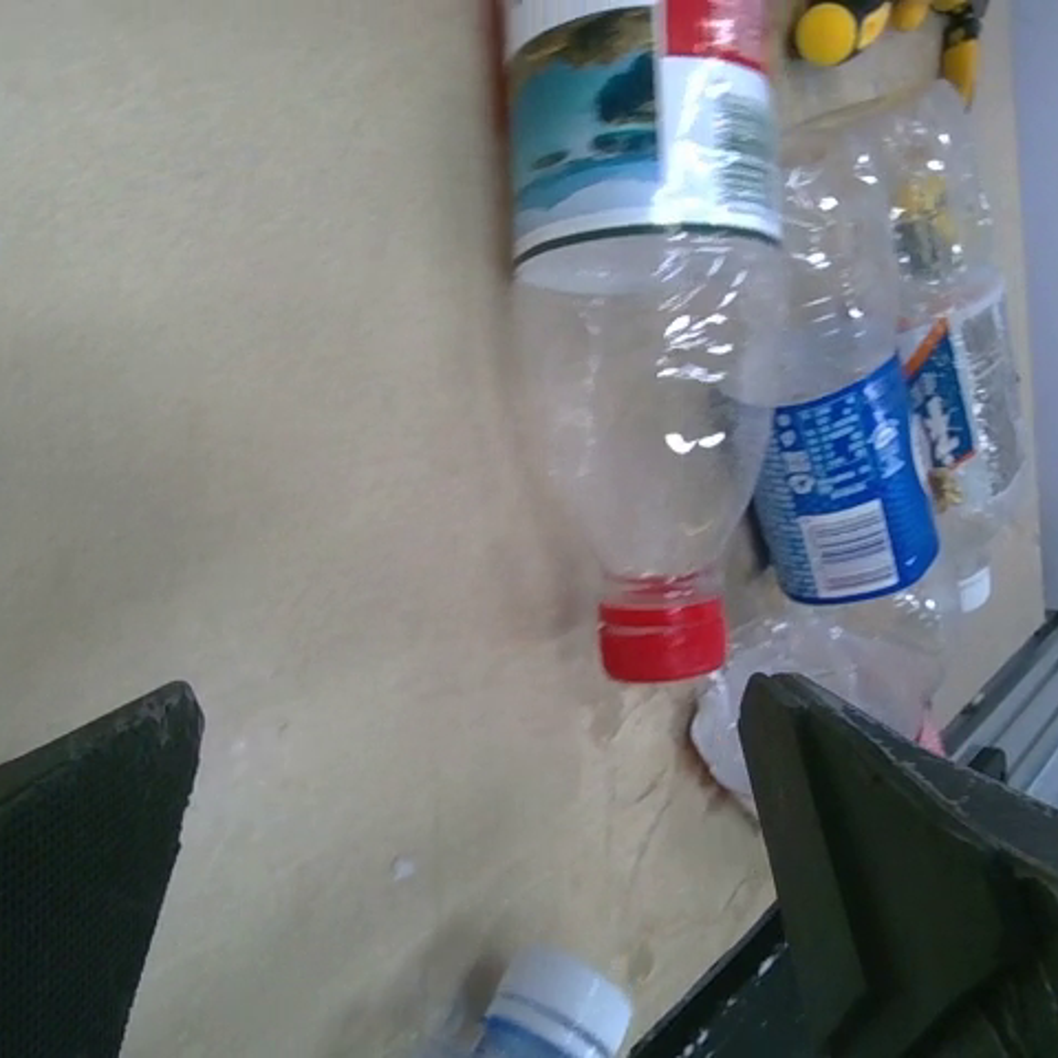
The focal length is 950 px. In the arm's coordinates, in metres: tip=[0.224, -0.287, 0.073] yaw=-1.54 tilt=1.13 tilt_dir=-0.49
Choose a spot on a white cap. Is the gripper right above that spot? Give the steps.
White cap: pixel (558, 1001)
Going straight down, the gripper lands at: (260, 666)
Offset right in the picture: about 0.065 m
Offset up in the picture: about -0.078 m
Picture right, in the arm's axes = (cos(yaw), sin(yaw)) = (cos(-1.54), sin(-1.54)) = (0.031, -1.000)
Picture up, in the arm's axes = (-sin(yaw), cos(yaw)) = (1.000, 0.031)
Move = offset right * picture right + offset up * picture up = 0.065 * (0.031, -1.000) + (-0.078) * (1.000, 0.031) = (-0.076, -0.067) m
Goal = tip + move = (0.224, -0.287) + (-0.076, -0.067) = (0.148, -0.354) m
Length of the move = sqrt((-0.076)^2 + (-0.067)^2) = 0.101 m
Lined up (within 0.02 m)? 0.101 >= 0.02, so no
